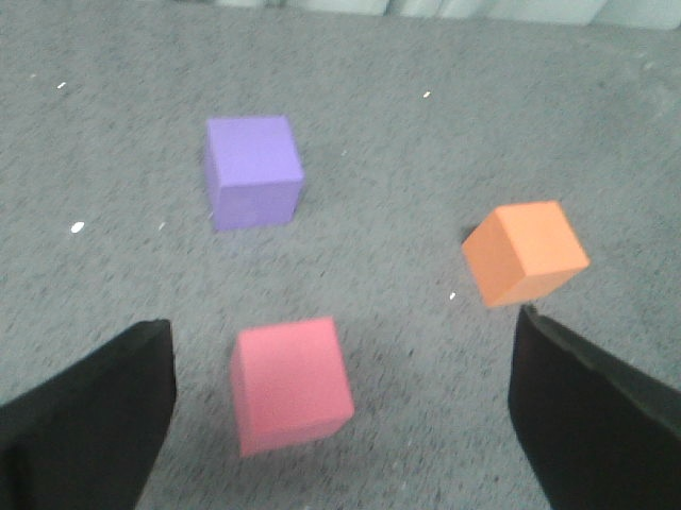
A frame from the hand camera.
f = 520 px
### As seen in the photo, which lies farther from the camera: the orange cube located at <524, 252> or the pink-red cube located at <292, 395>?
The orange cube is further.

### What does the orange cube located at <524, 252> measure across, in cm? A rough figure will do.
The orange cube located at <524, 252>: about 8 centimetres.

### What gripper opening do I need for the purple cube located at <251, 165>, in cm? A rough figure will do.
Roughly 7 centimetres.

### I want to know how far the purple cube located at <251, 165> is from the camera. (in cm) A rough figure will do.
The purple cube located at <251, 165> sits about 37 centimetres away.

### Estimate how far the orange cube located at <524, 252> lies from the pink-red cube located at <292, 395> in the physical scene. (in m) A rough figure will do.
roughly 0.21 metres

